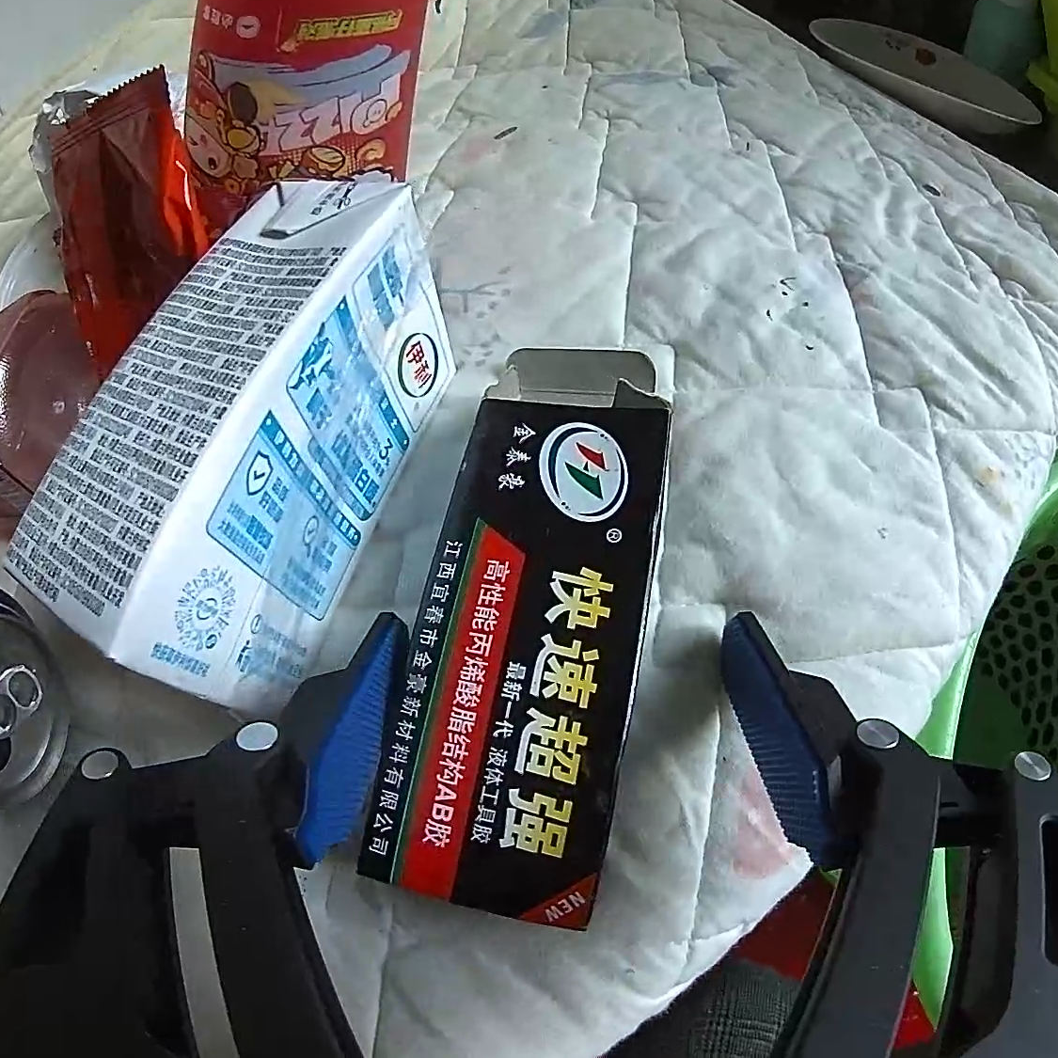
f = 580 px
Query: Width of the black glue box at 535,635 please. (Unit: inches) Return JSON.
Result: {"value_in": 1.7}
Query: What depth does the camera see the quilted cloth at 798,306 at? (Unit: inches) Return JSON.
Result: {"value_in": 6.6}
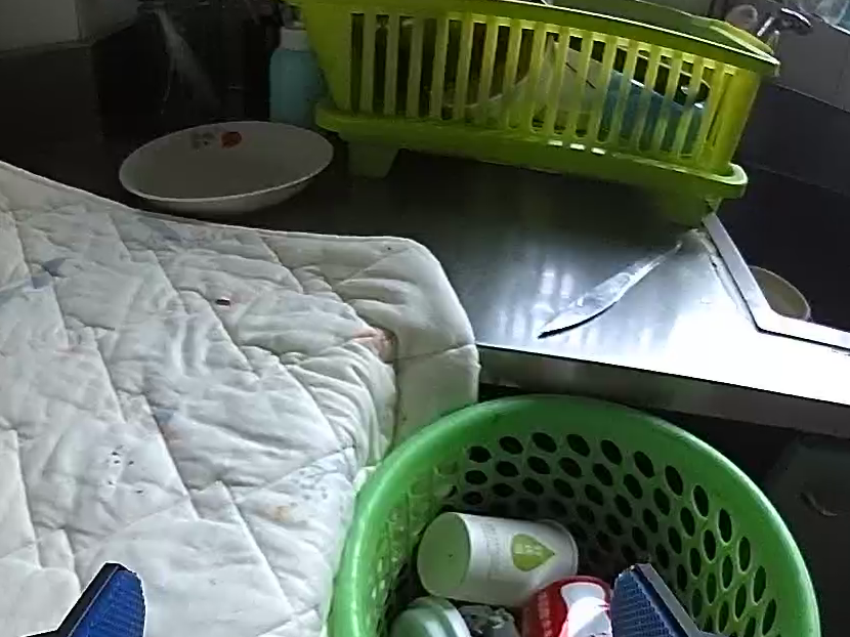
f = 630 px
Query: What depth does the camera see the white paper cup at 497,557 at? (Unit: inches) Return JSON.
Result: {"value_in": 14.4}
